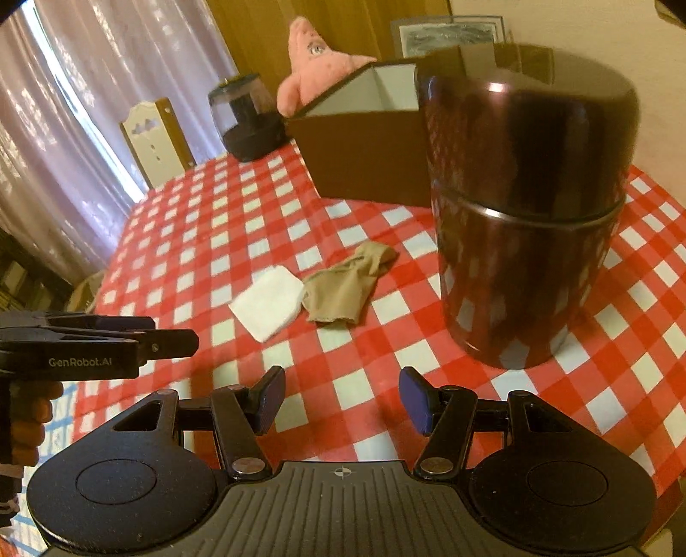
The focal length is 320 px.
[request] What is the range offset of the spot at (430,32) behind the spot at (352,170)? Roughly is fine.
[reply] 9 cm
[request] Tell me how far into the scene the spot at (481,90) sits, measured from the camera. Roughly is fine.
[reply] 9 cm
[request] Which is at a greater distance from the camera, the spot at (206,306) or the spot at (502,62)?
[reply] the spot at (206,306)
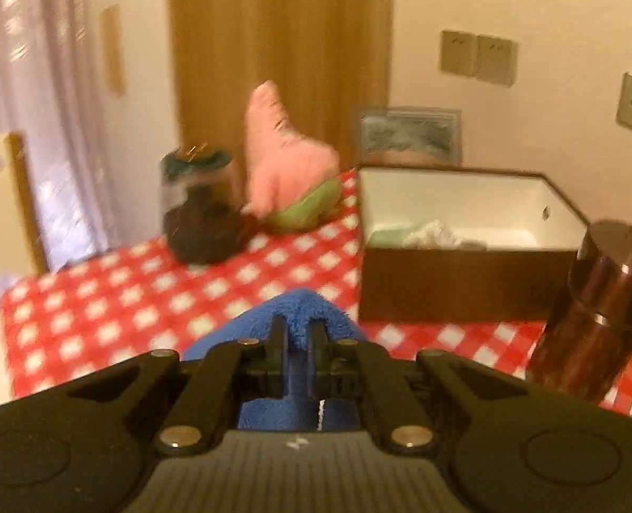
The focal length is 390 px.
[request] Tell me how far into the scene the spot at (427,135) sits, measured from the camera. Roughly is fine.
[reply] 73 cm
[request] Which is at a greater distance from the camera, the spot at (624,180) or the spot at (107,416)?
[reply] the spot at (624,180)
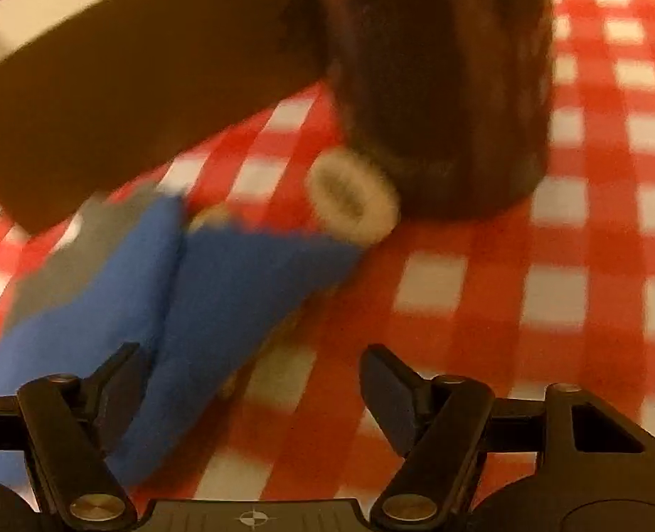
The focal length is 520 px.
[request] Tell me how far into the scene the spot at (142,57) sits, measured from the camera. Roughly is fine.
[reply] 27 cm
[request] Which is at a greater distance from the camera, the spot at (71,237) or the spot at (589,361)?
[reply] the spot at (71,237)
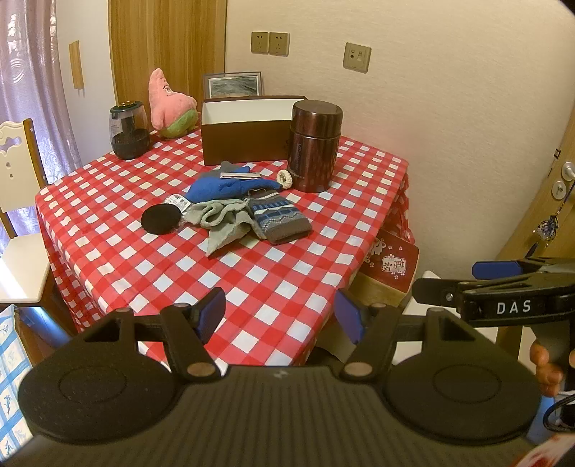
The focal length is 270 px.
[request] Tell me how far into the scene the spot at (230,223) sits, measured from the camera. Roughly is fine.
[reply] 48 cm
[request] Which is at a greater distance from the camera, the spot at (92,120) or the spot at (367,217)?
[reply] the spot at (92,120)
